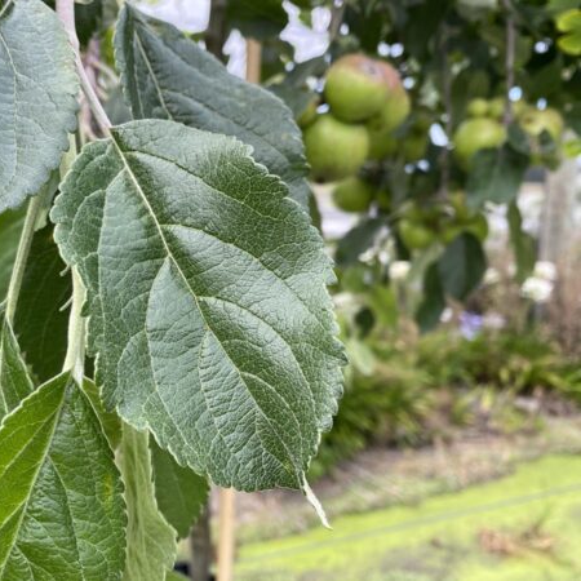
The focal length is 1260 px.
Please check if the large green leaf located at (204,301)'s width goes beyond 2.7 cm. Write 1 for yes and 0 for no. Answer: 1
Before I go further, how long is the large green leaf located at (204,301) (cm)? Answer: 9.0 cm
